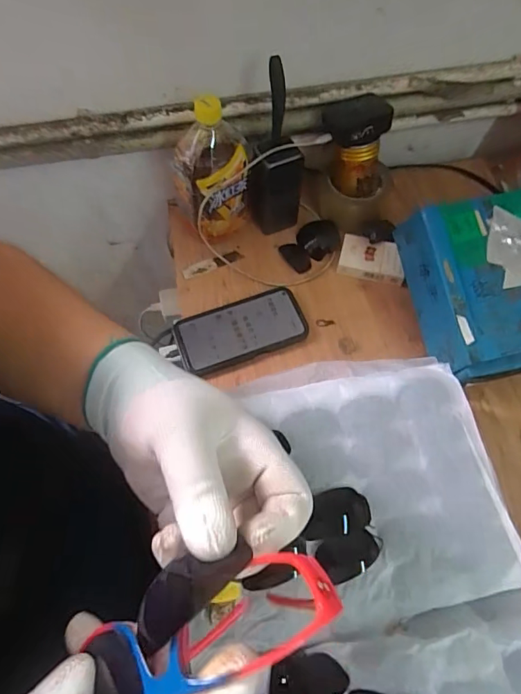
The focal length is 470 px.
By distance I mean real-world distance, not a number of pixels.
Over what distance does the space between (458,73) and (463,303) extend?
0.345 m

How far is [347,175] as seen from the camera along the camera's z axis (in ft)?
2.090

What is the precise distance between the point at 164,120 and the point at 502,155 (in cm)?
55.6

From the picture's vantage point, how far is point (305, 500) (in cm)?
22.9

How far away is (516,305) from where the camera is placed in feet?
1.691

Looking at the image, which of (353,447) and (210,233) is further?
(210,233)

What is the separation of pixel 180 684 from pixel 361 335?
1.640 feet

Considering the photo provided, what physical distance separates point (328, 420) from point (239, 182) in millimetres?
330

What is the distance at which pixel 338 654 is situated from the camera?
36.5 cm

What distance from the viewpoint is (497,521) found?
39.5cm

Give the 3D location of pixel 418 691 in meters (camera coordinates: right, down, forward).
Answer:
(0.112, 0.244, 0.346)

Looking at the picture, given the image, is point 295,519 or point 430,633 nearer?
point 295,519

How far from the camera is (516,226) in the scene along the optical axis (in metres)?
0.527

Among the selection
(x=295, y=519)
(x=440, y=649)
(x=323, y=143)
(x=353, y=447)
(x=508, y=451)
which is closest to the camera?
(x=295, y=519)

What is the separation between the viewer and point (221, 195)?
1.935 ft

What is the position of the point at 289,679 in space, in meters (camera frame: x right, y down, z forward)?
(0.022, 0.259, 0.376)

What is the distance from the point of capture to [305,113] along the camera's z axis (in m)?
0.624

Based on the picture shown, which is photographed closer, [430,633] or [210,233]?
[430,633]

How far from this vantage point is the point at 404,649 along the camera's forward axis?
360 mm

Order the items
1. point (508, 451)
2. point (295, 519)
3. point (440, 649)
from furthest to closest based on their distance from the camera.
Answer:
point (508, 451)
point (440, 649)
point (295, 519)

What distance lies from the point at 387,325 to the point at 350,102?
30.2 cm

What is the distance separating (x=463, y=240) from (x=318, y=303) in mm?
201

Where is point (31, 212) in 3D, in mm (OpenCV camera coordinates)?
(-374, -220, 738)
